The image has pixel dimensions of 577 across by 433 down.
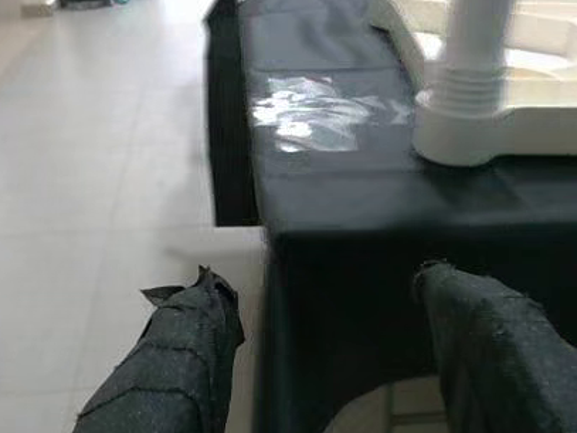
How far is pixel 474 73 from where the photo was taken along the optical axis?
331mm

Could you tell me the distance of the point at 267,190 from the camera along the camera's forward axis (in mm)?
333

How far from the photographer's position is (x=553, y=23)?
0.557m

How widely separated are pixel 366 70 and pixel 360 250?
26.8 cm

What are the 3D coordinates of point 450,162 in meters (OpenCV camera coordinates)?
(0.100, -0.033, 0.357)

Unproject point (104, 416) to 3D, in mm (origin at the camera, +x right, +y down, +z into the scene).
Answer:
(-21, 23, 66)

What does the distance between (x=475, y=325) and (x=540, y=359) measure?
0.042 ft

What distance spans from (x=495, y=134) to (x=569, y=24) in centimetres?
28.2

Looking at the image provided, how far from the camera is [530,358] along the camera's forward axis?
6.9 centimetres

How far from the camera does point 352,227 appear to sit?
0.296 metres

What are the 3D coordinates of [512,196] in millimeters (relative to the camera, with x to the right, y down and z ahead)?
(128, -11, 327)

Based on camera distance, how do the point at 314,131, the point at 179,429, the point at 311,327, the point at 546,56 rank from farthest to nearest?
1. the point at 546,56
2. the point at 314,131
3. the point at 311,327
4. the point at 179,429

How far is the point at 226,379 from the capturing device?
0.283 ft

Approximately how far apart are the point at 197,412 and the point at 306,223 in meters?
0.233

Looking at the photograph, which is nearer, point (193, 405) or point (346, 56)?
point (193, 405)

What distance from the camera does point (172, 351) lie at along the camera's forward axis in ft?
0.247

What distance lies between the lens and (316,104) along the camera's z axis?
1.458ft

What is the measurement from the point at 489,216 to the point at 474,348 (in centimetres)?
24.4

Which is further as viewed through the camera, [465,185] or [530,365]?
[465,185]

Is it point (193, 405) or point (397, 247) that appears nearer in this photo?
point (193, 405)

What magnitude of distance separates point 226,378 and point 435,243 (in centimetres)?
22.8

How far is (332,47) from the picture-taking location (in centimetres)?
57.4

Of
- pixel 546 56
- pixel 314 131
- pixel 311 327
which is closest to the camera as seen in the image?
pixel 311 327
